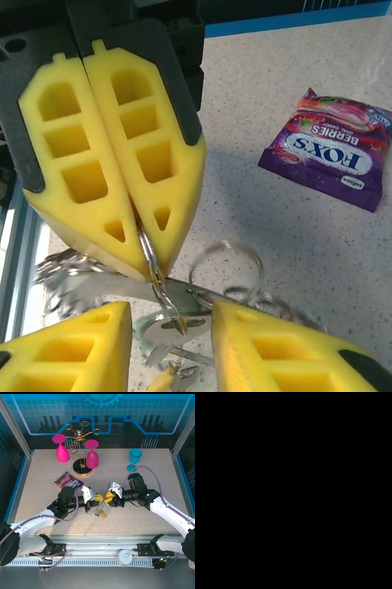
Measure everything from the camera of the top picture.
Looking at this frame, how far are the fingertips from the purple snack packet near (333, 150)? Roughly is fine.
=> The gap is 35 cm.
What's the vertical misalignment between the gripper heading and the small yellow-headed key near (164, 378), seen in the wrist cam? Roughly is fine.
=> About 17 cm down.
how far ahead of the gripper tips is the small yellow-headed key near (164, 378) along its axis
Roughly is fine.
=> Estimated 10 cm.
